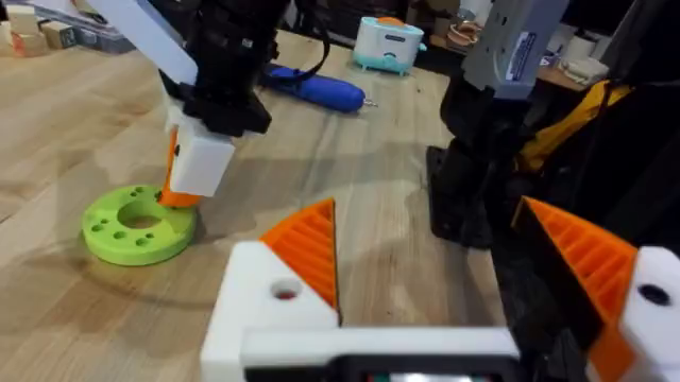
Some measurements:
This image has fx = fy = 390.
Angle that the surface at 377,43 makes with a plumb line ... 3 deg
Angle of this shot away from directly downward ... 54 deg
